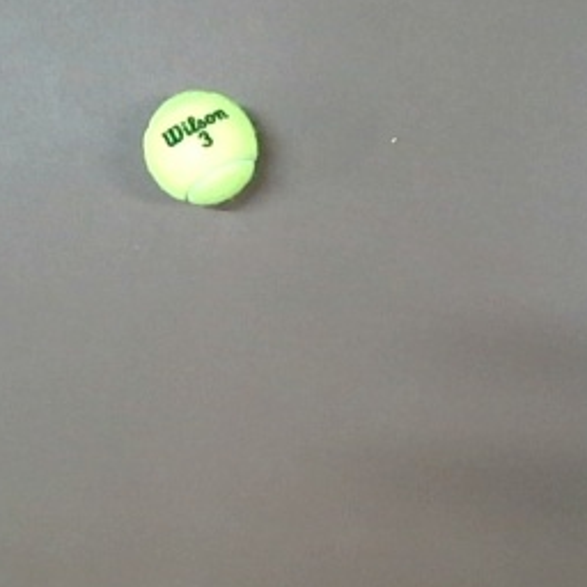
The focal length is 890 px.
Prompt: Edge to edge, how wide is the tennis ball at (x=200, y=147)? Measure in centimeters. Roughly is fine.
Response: Best guess: 7 centimeters.

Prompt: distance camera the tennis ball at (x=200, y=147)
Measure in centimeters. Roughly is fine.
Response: 52 centimeters from the camera.

